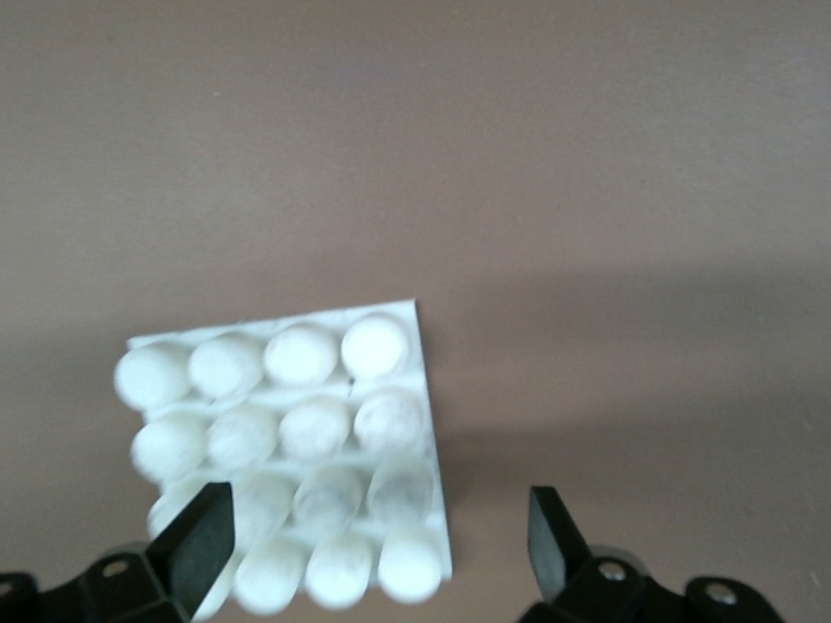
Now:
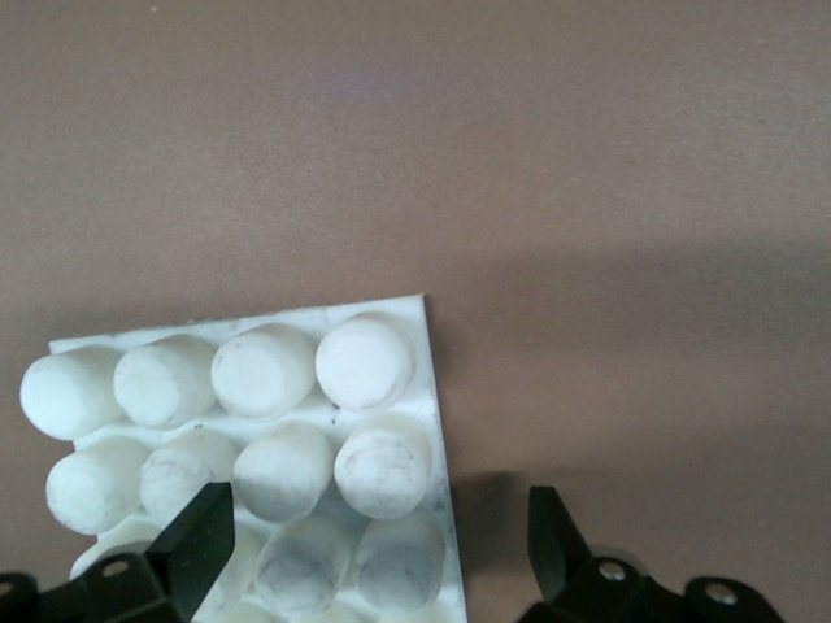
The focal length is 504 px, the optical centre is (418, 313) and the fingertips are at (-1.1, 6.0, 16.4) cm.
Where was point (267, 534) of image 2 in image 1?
[303, 476]
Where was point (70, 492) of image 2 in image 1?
[152, 450]
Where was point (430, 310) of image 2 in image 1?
[419, 311]
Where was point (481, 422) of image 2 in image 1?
[457, 392]
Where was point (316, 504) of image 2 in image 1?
[340, 450]
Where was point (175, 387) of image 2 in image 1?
[238, 368]
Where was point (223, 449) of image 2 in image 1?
[267, 417]
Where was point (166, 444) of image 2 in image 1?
[226, 412]
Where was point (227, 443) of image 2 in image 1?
[269, 413]
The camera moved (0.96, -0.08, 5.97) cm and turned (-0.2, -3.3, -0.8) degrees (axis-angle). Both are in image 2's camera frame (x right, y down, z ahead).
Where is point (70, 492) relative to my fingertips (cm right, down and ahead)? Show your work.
Same point in image 1: (152, 450)
Lens distortion: small
Without the rotation = (152, 450) rotated by (0.2, 3.3, 0.8) degrees = (186, 441)
Disparity in x = 186 - 70 = 116 px
Pixels from centre = 186 - 418 = -232 px
Depth = (focal length × move right - pixels from centre × move ahead) / disparity = (504 × 0.96 - (-232) × 5.97) / 116 = (483.84 - (-1385.04)) / 116 = 1868.88 / 116 = 16.1 cm
Right of the camera ≈ -11.3 cm
Down from the camera ≈ 5.8 cm
Offset = (right, down, depth) - fingertips = (-11.3, 5.8, 16.1) - (-1.1, 6.0, 16.4) = (-10.2, -0.2, -0.3) cm
Is that point where the fingertips would close? no
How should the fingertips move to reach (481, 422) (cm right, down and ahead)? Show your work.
Same point in image 1: (457, 392)
Lens distortion: small
Without the rotation = (457, 392) rotated by (0.2, 3.3, 0.8) degrees = (485, 391)
Disparity in y = 391 - 422 = -31 px
Pixels from centre = 391 - 313 = 78 px
Depth = (focal length × move down - pixels from centre × move ahead) / disparity = (504 × (-0.08) - 78 × 5.97) / (-31) = (-40.32 - 465.66) / (-31) = -505.98 / (-31) = 16.3 cm
Right of the camera = (x - centre x) × depth / focal length = (481 - 418) × 16.3 / 504 = 2.0 cm
Down from the camera = (y - centre y) × depth / focal length = (422 - 313) × 16.3 / 504 = 3.5 cm
Offset = (right, down, depth) - fingertips = (2.0, 3.5, 16.3) - (-1.1, 6.0, 16.4) = (3.1, -2.5, -0.1) cm
Is that point where the fingertips would close? no
